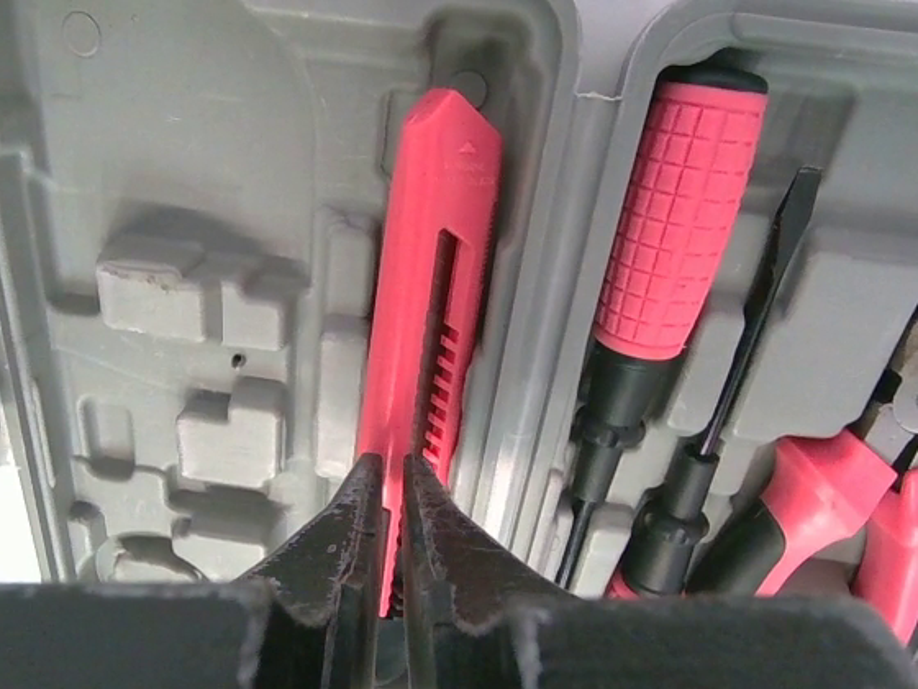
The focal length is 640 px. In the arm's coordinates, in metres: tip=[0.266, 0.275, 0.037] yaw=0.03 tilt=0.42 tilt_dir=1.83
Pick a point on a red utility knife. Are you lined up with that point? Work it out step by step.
Red utility knife: pixel (435, 248)
Going straight down, the gripper lands at: (390, 466)
Offset right in the image ~ 0.008 m
Offset up in the image ~ 0.050 m
Image right, in the arm's axes = (cos(yaw), sin(yaw)) = (cos(0.03), sin(0.03)) = (1.000, 0.030)
Image up, in the arm's axes = (-sin(yaw), cos(yaw)) = (-0.030, 1.000)
Move = offset right * image right + offset up * image up = 0.008 * (1.000, 0.030) + 0.050 * (-0.030, 1.000) = (0.007, 0.050) m
Target = tip + move = (0.266, 0.275) + (0.007, 0.050) = (0.273, 0.325) m
Length of the move = sqrt(0.007**2 + 0.050**2) = 0.050 m
Lined up (within 0.02 m)? 0.050 >= 0.02, so no
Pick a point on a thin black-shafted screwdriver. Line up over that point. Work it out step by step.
Thin black-shafted screwdriver: pixel (763, 296)
Going straight down, the gripper lands at: (390, 466)
Offset right in the image ~ 0.077 m
Offset up in the image ~ 0.042 m
Image right, in the arm's axes = (cos(yaw), sin(yaw)) = (cos(0.03), sin(0.03)) = (1.000, 0.030)
Image up, in the arm's axes = (-sin(yaw), cos(yaw)) = (-0.030, 1.000)
Move = offset right * image right + offset up * image up = 0.077 * (1.000, 0.030) + 0.042 * (-0.030, 1.000) = (0.076, 0.044) m
Target = tip + move = (0.266, 0.275) + (0.076, 0.044) = (0.342, 0.319) m
Length of the move = sqrt(0.076**2 + 0.044**2) = 0.088 m
Lined up already (within 0.02 m)? 0.088 >= 0.02, so no
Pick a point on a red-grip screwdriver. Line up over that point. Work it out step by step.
Red-grip screwdriver: pixel (684, 214)
Going straight down, the gripper lands at: (390, 466)
Offset right in the image ~ 0.055 m
Offset up in the image ~ 0.059 m
Image right, in the arm's axes = (cos(yaw), sin(yaw)) = (cos(0.03), sin(0.03)) = (1.000, 0.030)
Image up, in the arm's axes = (-sin(yaw), cos(yaw)) = (-0.030, 1.000)
Move = offset right * image right + offset up * image up = 0.055 * (1.000, 0.030) + 0.059 * (-0.030, 1.000) = (0.053, 0.061) m
Target = tip + move = (0.266, 0.275) + (0.053, 0.061) = (0.319, 0.336) m
Length of the move = sqrt(0.053**2 + 0.061**2) = 0.081 m
Lined up already (within 0.02 m)? 0.081 >= 0.02, so no
